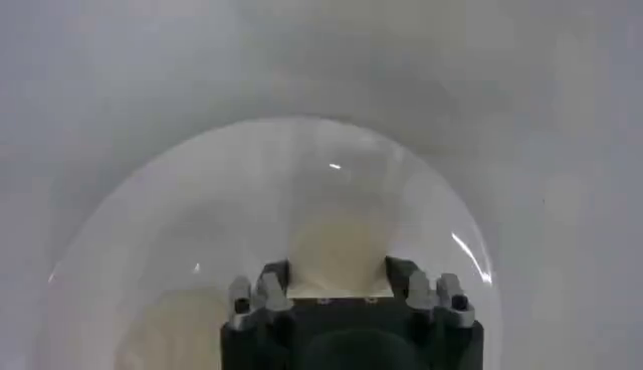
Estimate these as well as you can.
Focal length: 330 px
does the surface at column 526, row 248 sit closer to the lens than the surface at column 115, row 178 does no
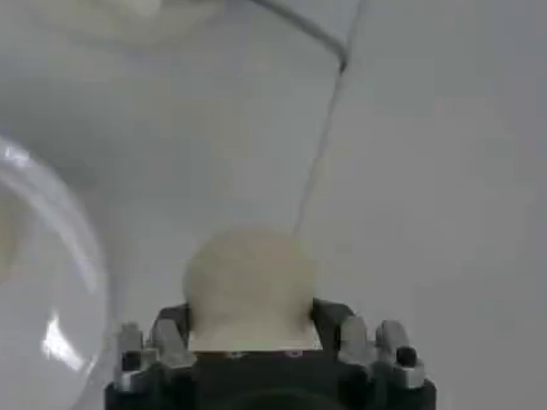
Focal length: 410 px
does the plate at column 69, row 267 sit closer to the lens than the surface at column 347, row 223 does yes
